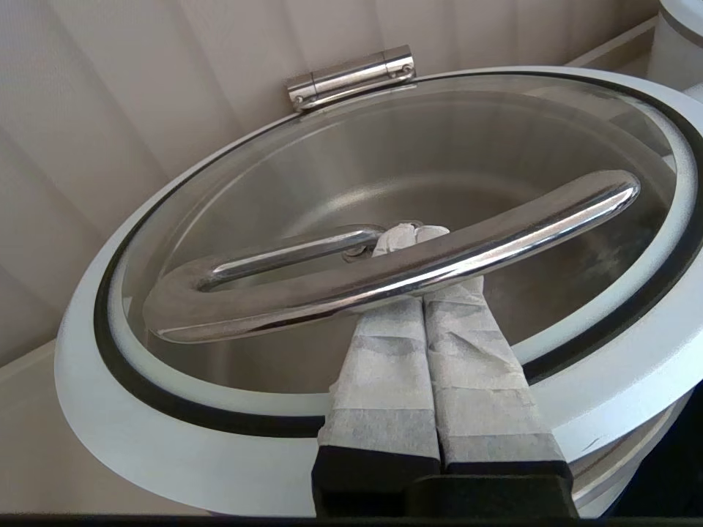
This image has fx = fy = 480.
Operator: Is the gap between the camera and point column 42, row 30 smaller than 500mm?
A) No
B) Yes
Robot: B
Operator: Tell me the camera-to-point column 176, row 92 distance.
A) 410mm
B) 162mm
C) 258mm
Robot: A
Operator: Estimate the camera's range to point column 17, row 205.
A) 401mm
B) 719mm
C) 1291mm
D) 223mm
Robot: A
